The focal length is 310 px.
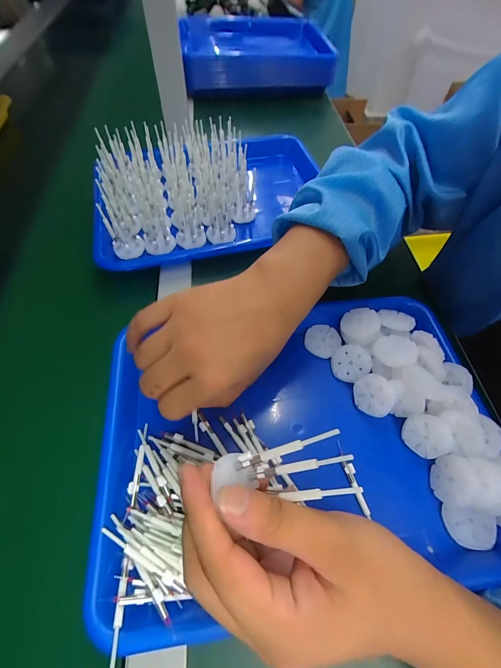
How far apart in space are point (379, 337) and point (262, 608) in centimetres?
24.2

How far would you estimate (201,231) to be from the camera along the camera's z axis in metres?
0.402

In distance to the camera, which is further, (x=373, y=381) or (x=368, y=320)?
(x=368, y=320)

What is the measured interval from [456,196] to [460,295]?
0.104m

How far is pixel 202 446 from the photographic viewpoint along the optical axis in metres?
0.271

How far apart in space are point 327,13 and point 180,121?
1249mm

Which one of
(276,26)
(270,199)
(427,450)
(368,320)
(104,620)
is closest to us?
(104,620)

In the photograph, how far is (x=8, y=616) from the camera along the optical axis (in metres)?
0.510

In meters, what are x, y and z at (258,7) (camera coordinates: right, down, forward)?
(0.022, -0.963, 0.908)

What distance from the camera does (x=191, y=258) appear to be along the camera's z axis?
1.296 feet

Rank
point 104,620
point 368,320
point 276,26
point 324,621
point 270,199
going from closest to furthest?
point 324,621
point 104,620
point 368,320
point 270,199
point 276,26

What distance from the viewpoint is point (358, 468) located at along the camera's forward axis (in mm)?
265

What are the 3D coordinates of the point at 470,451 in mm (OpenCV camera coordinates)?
(179, 96, 251)

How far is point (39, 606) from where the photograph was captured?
536 mm

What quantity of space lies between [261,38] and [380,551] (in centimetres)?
99.2

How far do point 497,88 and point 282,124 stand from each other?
557mm

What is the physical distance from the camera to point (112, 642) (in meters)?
0.189

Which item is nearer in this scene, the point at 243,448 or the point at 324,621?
the point at 324,621

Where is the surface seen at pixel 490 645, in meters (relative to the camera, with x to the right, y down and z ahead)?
(0.122, 0.158, 0.156)

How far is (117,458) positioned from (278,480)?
0.137m

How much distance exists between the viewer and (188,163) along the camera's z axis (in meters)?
0.478

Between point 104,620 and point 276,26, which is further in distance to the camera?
point 276,26

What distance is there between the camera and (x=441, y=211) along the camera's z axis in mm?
304
